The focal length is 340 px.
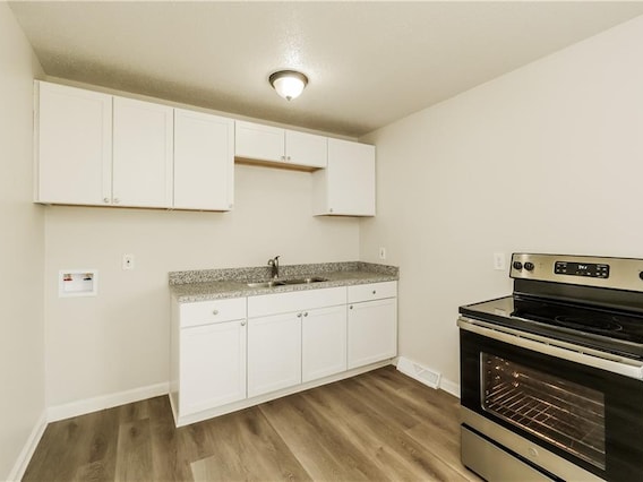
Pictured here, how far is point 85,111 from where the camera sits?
2.06 m

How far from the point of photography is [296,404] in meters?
2.49

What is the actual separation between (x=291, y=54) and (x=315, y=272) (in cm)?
193

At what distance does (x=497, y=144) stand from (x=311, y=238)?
5.81 feet

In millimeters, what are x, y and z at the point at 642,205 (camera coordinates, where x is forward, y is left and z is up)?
(1653, -1576, 175)

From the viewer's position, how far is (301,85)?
221 centimetres

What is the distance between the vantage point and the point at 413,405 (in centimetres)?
245

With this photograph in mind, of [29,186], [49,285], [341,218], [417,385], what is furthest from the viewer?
[341,218]

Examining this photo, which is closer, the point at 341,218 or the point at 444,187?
the point at 444,187

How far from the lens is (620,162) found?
172 centimetres

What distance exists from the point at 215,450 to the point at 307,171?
2.35m

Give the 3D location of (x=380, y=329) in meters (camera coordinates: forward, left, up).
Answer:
(3.03, -0.53, -0.80)

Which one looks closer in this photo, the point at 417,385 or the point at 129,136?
the point at 129,136

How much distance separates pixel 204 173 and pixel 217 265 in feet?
2.60

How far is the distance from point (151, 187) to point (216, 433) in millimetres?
1654

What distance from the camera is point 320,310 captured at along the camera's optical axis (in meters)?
2.69

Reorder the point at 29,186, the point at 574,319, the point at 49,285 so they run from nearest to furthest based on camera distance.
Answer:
the point at 574,319, the point at 29,186, the point at 49,285

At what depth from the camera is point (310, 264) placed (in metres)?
3.31

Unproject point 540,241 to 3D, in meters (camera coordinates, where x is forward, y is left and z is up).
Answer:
(2.06, -1.34, 0.00)

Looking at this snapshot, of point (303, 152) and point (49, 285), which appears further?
point (303, 152)

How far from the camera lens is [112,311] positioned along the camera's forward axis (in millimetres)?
2435

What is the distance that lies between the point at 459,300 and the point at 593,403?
1.21m

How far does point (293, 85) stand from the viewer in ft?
7.15
